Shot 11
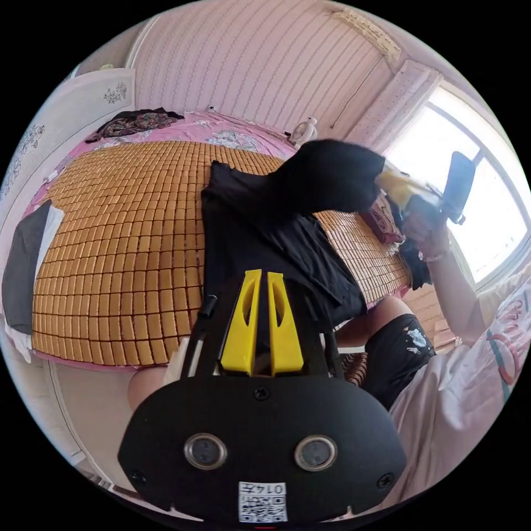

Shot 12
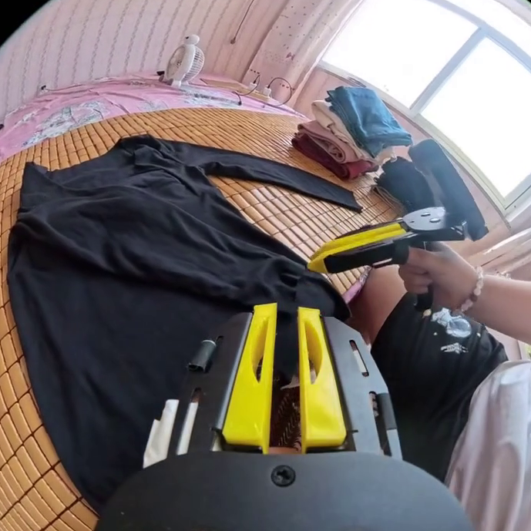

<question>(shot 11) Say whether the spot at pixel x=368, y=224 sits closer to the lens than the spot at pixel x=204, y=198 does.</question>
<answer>no</answer>
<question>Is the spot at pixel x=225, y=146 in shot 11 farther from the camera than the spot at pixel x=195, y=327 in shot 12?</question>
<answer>yes</answer>
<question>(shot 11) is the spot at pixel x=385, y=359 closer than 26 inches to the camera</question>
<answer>yes</answer>
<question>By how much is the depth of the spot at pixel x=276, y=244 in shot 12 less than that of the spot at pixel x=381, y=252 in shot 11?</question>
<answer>12.2 inches</answer>
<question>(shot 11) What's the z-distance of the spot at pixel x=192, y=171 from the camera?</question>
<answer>16.2 inches</answer>
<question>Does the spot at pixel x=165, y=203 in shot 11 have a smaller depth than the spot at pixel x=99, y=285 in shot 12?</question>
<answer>no</answer>
